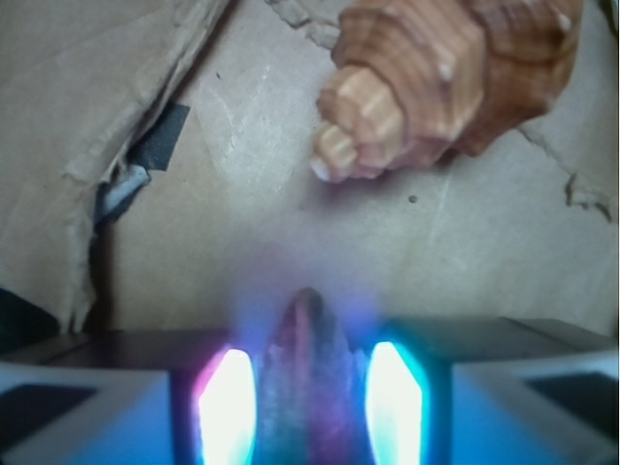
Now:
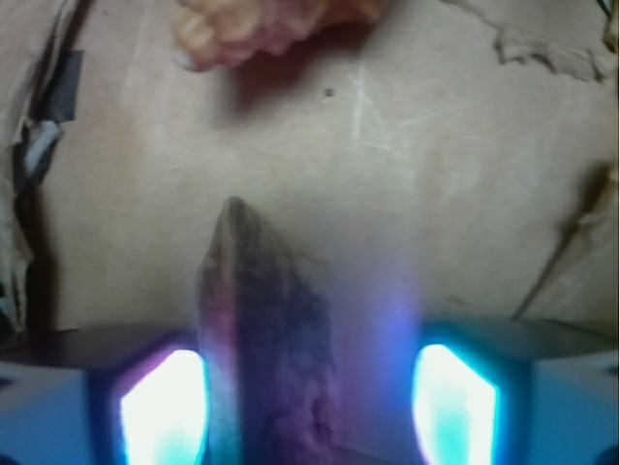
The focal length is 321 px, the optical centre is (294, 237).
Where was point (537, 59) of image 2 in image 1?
[598, 208]
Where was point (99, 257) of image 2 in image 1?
[159, 305]
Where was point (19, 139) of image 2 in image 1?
[108, 179]
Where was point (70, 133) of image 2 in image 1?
[157, 181]
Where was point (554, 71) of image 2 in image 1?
[610, 220]
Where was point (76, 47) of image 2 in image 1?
[182, 102]
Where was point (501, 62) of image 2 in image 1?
[567, 204]
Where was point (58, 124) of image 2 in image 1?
[147, 170]
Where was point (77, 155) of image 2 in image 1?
[160, 204]
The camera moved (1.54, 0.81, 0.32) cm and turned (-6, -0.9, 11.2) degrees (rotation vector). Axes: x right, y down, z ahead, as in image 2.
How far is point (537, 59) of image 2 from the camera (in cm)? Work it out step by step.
Same point in image 1: (598, 208)
Lens distortion: too large to triangulate
Estimated depth ~ 5.3 cm
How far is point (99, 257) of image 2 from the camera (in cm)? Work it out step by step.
Same point in image 1: (159, 305)
Lens distortion: small
With the camera's turn undone = (159, 305) rotated by (6, 0.9, -11.2) degrees = (180, 294)
Shift in x = 180 - 99 = 81 px
Pixels from centre = 180 - 294 = -114 px
Depth = (focal length * move right - pixels from centre * move ahead) / shift = (321 * 1.54 - (-114) * 0.32) / 81 = (494.34 - (-36.48)) / 81 = 530.82 / 81 = 6.6 cm
